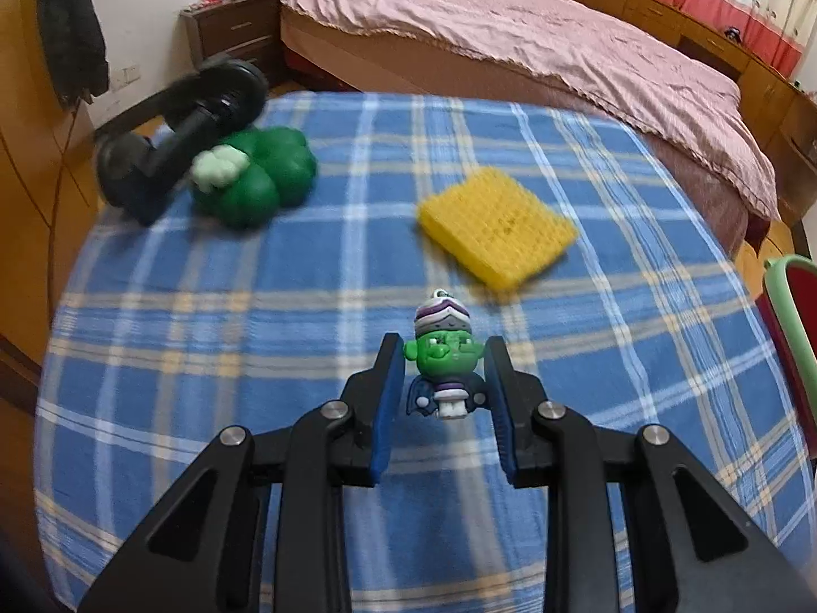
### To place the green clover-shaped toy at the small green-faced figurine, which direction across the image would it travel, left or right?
right

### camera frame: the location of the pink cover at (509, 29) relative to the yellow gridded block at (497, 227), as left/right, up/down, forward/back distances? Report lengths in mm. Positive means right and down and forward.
(138, -614, 600)

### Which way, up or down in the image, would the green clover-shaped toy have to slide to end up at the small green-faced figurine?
down

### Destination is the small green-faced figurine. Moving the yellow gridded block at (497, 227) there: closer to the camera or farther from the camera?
closer

